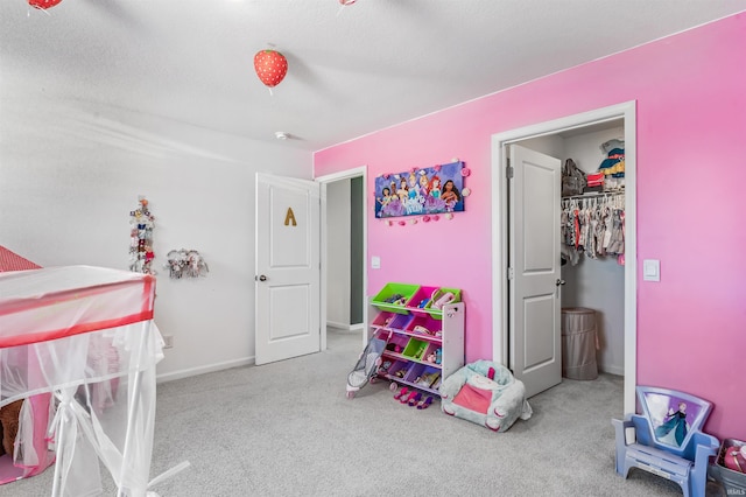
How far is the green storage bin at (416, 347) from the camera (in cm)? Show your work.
Edge pixels: (419, 339), (410, 358)
Real span ≈ 17.3 cm
Span in pixels = √((419 - 410)² + (358 - 339)²) = 21 px
Focal length ≈ 380 px
Distance from the camera = focal length · real span / span in pixels = 380 · 17.3 / 21 = 313.0 cm
